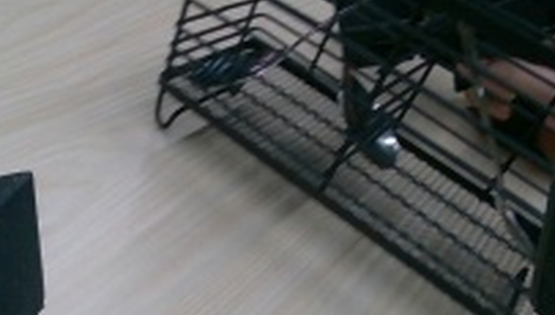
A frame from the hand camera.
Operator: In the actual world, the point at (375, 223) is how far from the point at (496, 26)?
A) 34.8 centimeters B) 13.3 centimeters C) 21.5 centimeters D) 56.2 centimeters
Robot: B
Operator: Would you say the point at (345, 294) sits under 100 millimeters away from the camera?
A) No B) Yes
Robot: A
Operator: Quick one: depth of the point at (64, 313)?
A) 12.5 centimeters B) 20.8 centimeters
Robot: B
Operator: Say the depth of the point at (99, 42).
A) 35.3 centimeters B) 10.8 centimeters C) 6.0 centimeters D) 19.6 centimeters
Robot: A
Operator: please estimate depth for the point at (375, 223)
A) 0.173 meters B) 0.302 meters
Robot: B
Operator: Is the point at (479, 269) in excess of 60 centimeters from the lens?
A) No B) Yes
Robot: A
